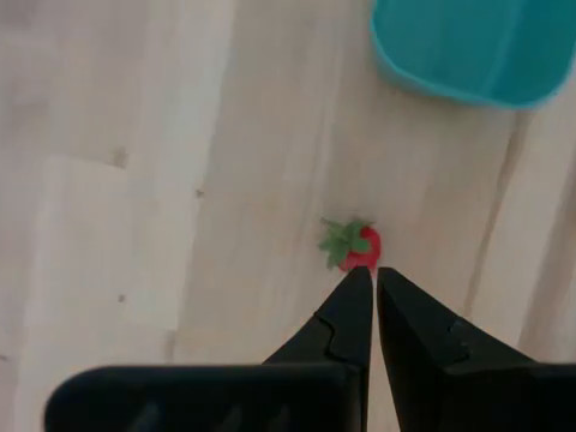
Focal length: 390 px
- If the robot picked up the red strawberry at <351, 244>, would it need to carry it left or right to reach the teal tupperware?
(A) left
(B) right
- (B)
- The red strawberry at <351, 244> won't move. To reach it, does the teal tupperware go up or down in the image?
(A) up
(B) down
- (B)
- Is a 20 cm forward movement of the gripper going to undershoot the red strawberry at <351, 244> with the fingertips?
(A) Yes
(B) No
- (B)
- i'm wondering: would 6.8 cm forward take the fingertips past the teal tupperware?
(A) Yes
(B) No
- (B)
